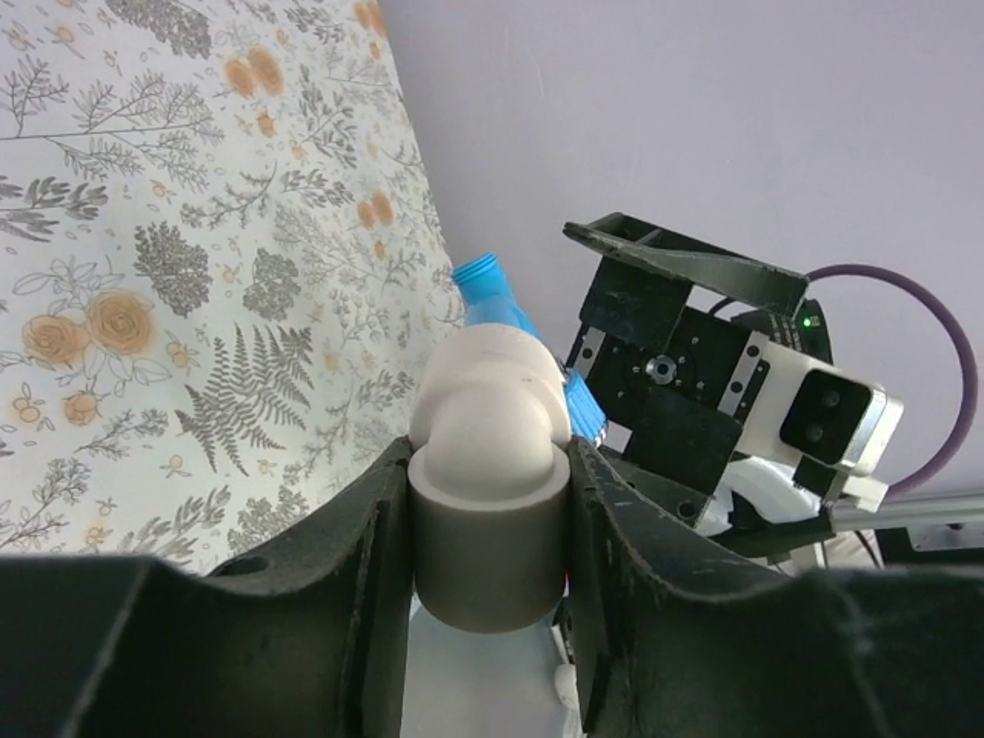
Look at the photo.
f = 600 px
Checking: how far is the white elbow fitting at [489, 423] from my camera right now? approx. 5 in
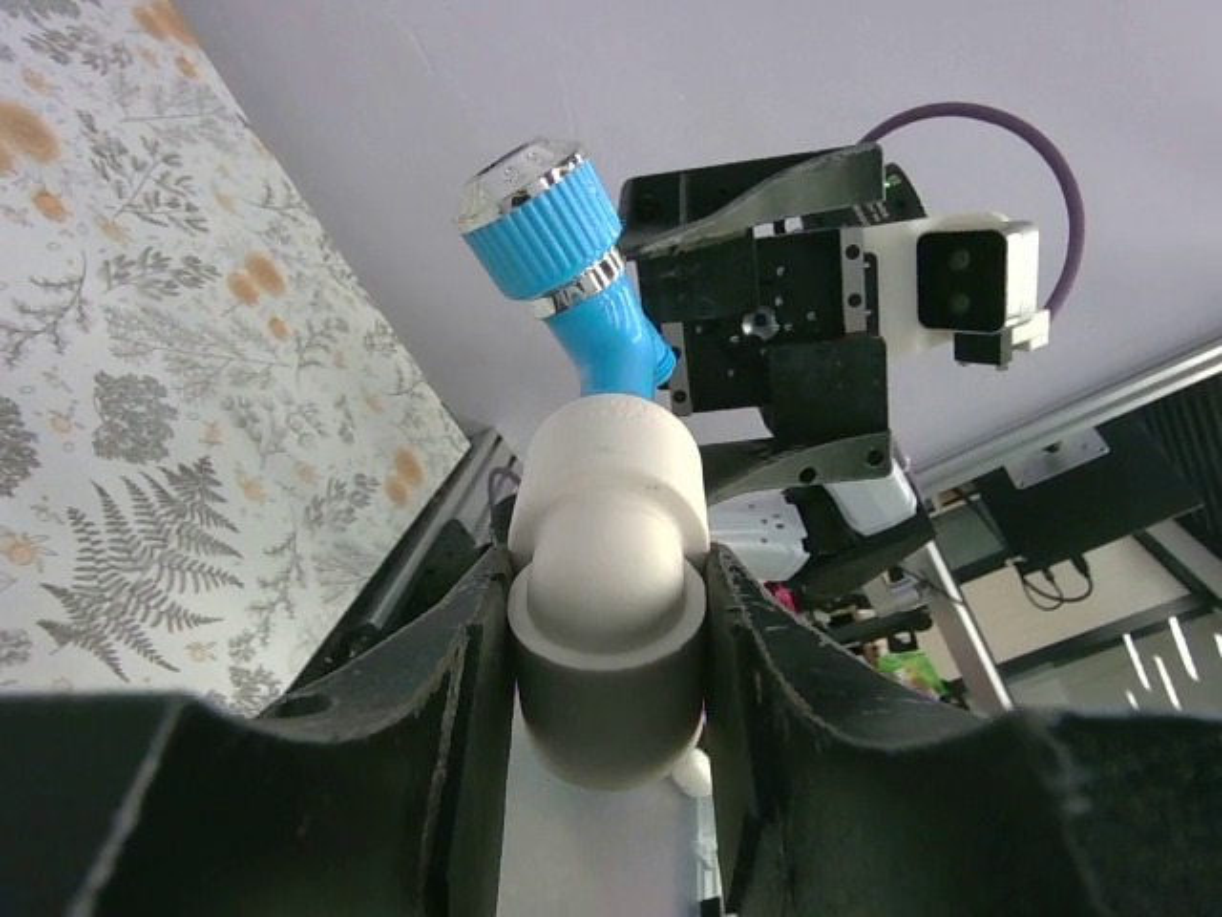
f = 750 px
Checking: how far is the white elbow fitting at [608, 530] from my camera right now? approx. 5 in
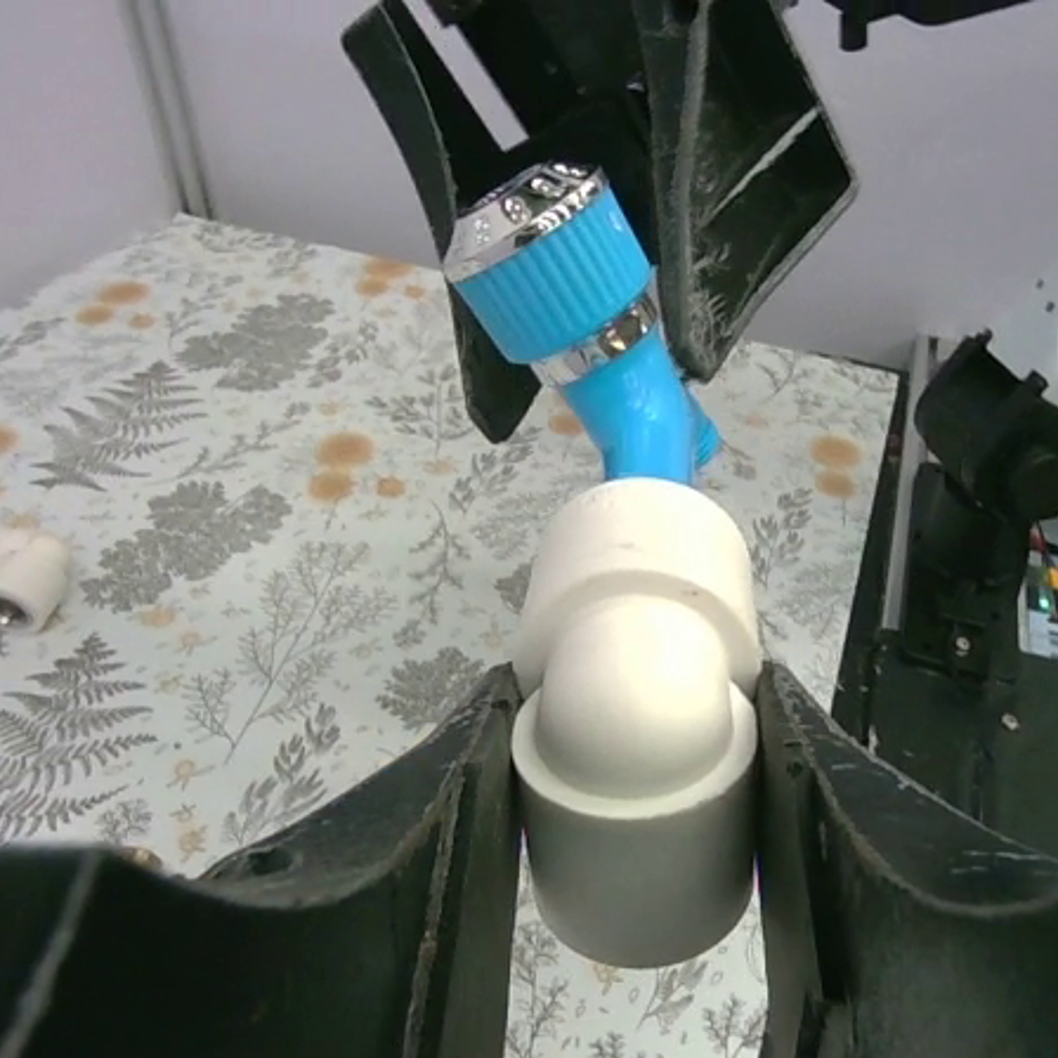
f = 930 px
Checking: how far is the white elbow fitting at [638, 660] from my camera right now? approx. 5 in
